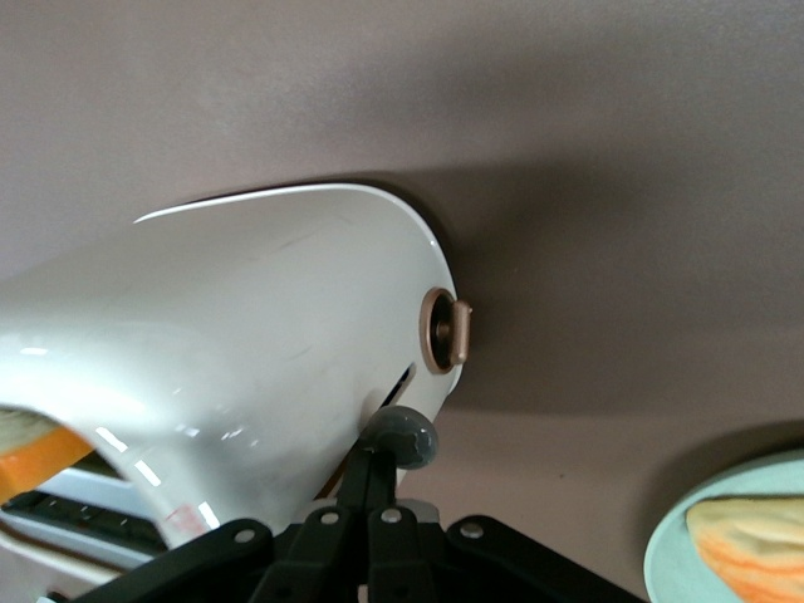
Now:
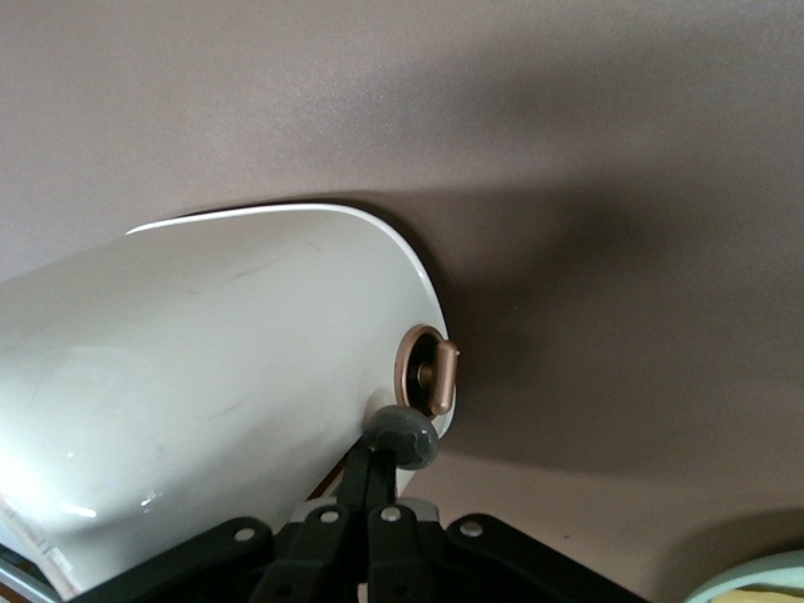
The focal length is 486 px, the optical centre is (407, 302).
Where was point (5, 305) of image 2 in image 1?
[84, 279]
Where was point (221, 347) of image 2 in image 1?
[291, 303]
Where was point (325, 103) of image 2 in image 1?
[338, 91]
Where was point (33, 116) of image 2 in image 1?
[28, 109]
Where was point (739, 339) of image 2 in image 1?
[706, 284]
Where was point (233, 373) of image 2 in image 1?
[305, 324]
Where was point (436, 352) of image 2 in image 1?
[452, 310]
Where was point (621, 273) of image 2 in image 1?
[607, 233]
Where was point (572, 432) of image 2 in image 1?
[566, 378]
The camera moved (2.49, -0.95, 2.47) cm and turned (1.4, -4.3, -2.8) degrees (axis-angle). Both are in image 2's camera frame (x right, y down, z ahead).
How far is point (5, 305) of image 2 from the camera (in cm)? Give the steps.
Same point in image 1: (84, 279)
Lens distortion: small
With the camera's turn undone = (84, 279) rotated by (-1.4, 4.3, 2.8) degrees = (136, 277)
Parallax in x = 136 - 5 = 131 px
Pixels from centre = 136 - 407 = -271 px
Depth = (focal length * move right - pixels from centre * move ahead) / parallax = (486 * 2.49 - (-271) * 2.47) / 131 = (1210.14 - (-669.37)) / 131 = 1879.51 / 131 = 14.3 cm
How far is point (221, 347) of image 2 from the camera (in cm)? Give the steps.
Same point in image 1: (291, 303)
Lens distortion: small
With the camera's turn undone = (291, 303) rotated by (-1.4, 4.3, 2.8) degrees = (329, 310)
Parallax in x = 329 - 221 = 108 px
Pixels from centre = 329 - 407 = -78 px
Depth = (focal length * move right - pixels from centre * move ahead) / parallax = (486 * 2.49 - (-78) * 2.47) / 108 = (1210.14 - (-192.66)) / 108 = 1402.8 / 108 = 13.0 cm
